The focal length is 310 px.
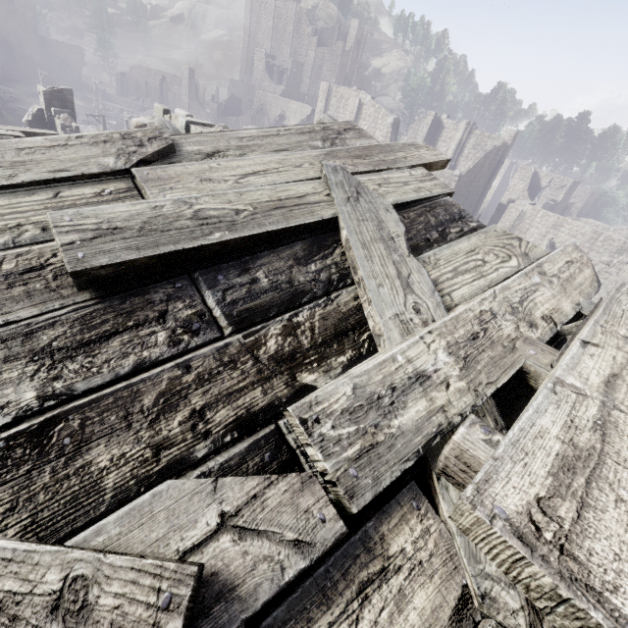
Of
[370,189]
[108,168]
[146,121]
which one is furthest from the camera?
[146,121]

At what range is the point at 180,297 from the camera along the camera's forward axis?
2014 mm

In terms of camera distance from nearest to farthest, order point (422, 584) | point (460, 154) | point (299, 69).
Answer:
point (422, 584) → point (460, 154) → point (299, 69)

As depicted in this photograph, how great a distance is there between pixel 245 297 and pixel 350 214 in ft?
4.09

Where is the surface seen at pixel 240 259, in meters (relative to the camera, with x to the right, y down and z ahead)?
(-0.54, -0.40, 2.33)

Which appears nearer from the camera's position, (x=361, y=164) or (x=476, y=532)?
(x=476, y=532)

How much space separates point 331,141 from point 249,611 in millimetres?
4138

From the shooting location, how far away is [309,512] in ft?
4.25

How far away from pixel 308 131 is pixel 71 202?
2.68 meters

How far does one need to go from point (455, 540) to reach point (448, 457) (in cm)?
36

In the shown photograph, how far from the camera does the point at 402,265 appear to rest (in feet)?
8.09

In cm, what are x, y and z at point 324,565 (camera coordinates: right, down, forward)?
(4, 106, 132)

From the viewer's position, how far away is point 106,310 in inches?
73.0

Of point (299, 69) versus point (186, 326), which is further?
point (299, 69)

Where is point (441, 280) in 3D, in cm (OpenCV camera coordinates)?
(107, -28, 264)

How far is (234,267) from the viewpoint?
89.2 inches

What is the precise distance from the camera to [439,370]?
1.90 meters

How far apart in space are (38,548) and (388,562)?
1311 millimetres

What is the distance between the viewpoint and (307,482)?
1356 millimetres

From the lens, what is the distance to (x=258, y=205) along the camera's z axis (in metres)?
2.53

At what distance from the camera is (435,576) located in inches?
54.8

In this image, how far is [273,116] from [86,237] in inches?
1963

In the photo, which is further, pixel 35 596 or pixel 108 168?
pixel 108 168
